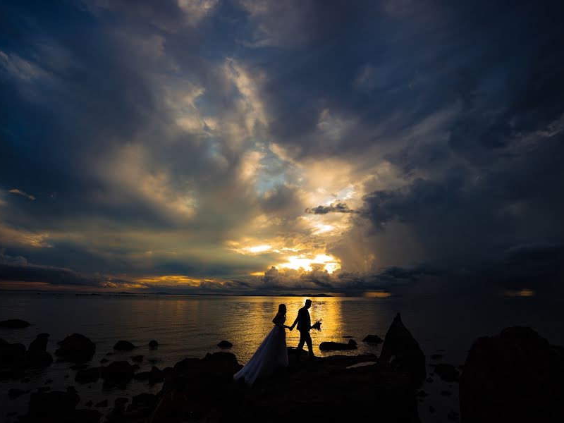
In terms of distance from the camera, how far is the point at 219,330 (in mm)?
54832

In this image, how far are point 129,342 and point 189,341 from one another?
25.8 ft

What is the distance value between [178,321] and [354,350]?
154 ft

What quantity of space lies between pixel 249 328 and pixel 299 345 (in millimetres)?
46437

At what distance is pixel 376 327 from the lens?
213 ft

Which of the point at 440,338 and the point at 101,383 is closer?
the point at 101,383

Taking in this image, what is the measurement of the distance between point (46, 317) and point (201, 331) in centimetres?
5119

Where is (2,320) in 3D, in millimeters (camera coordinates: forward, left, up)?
(66157, 61069, -24135)

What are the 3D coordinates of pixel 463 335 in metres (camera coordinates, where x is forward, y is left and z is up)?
(52.20, -33.03, -22.85)

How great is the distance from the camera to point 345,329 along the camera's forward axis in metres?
61.8

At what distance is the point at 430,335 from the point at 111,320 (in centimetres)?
7086

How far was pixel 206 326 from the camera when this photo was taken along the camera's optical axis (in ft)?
203

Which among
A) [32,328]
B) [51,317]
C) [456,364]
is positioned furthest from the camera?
[51,317]

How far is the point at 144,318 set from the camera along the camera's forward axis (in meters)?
77.2

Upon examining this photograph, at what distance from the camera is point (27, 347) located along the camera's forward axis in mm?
38684

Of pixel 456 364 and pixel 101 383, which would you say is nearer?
pixel 101 383

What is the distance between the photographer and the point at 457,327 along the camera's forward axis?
66.2 metres

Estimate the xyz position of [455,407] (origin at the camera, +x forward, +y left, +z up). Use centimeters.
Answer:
(1825, -1106, -1256)

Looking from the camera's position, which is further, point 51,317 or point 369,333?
point 51,317

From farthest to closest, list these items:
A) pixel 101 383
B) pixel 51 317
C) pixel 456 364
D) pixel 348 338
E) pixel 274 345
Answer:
1. pixel 51 317
2. pixel 348 338
3. pixel 456 364
4. pixel 101 383
5. pixel 274 345

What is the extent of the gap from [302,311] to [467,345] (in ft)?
126

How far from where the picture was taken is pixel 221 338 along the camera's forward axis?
46.1 meters

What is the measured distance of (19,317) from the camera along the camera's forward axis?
73877mm
